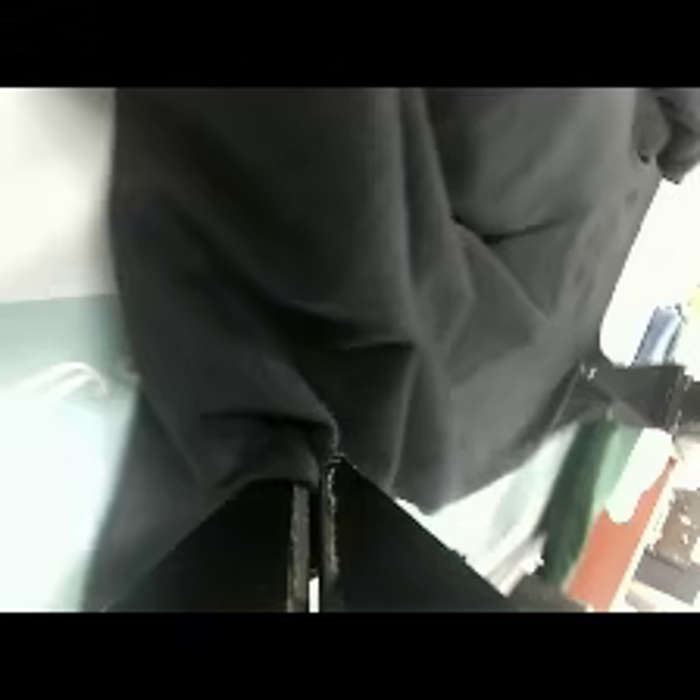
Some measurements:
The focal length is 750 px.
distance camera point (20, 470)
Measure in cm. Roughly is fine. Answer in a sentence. Point (20, 470) has a depth from the camera of 16 centimetres.
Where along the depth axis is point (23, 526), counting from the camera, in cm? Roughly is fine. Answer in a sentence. The camera sees point (23, 526) at a depth of 17 centimetres.
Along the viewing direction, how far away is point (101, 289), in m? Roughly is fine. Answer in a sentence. The camera sees point (101, 289) at a depth of 0.16 metres.
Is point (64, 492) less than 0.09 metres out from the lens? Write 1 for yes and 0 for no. 0
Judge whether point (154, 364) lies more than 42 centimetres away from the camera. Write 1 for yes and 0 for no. 0
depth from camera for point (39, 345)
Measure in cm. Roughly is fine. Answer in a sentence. Seen from the camera, point (39, 345) lies at a depth of 15 centimetres.
